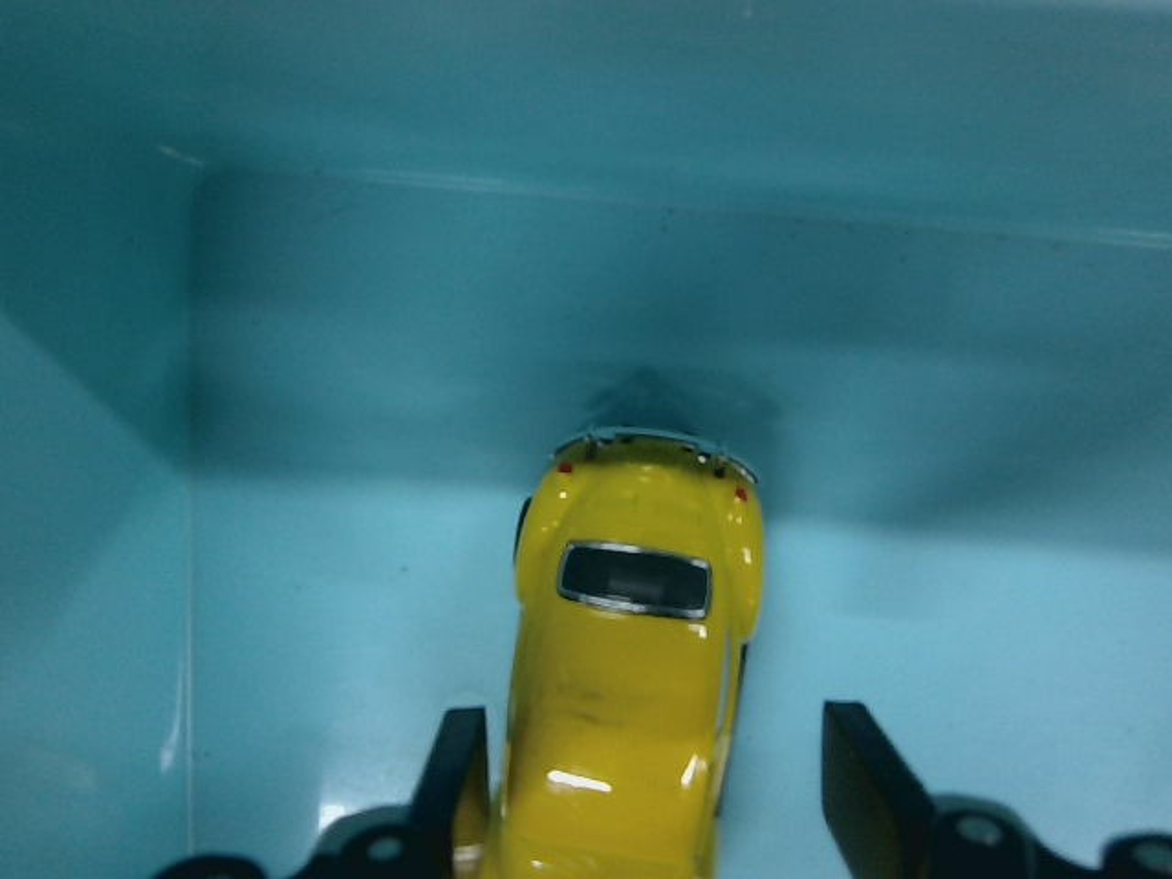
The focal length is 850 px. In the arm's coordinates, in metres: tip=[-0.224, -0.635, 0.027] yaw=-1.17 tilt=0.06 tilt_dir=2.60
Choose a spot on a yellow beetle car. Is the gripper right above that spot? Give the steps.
Yellow beetle car: pixel (634, 696)
Where the gripper would land: (654, 751)
Error right in the picture ~ -0.004 m
Error up in the picture ~ 0.017 m
Picture right, in the arm's axes = (cos(yaw), sin(yaw)) = (cos(-1.17), sin(-1.17)) = (0.390, -0.921)
Picture up, in the arm's axes = (-sin(yaw), cos(yaw)) = (0.921, 0.390)
Move = error right * picture right + error up * picture up = -0.004 * (0.390, -0.921) + 0.017 * (0.921, 0.390) = (0.014, 0.010) m
New position = tip + move = (-0.224, -0.635) + (0.014, 0.010) = (-0.210, -0.625) m
Length of the move = sqrt(0.014**2 + 0.010**2) = 0.017 m
Lined up (within 0.02 m)? 0.017 < 0.02, so yes
